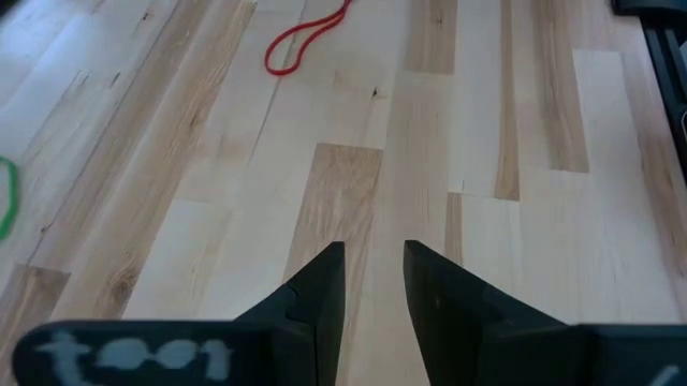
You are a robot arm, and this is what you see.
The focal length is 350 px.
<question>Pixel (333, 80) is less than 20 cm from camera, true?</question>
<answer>Nope.</answer>
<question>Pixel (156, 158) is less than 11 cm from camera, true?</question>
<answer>Nope.</answer>
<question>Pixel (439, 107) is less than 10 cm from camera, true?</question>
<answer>Nope.</answer>
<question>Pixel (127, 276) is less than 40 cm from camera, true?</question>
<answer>Yep.</answer>
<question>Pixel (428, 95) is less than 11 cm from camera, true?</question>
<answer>Nope.</answer>
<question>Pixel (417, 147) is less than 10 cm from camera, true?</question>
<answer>Nope.</answer>
